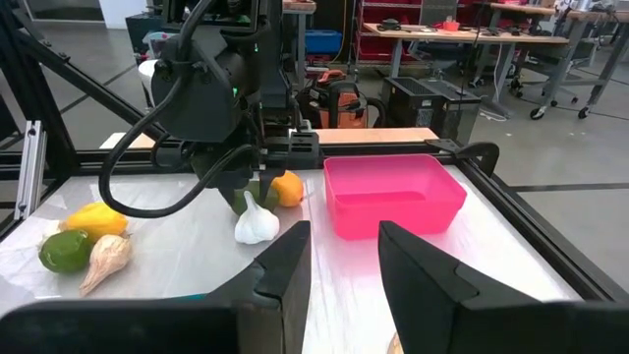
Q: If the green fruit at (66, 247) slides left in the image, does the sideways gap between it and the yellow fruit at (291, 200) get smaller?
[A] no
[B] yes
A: A
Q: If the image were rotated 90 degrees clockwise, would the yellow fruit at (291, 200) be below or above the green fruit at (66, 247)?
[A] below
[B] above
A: A
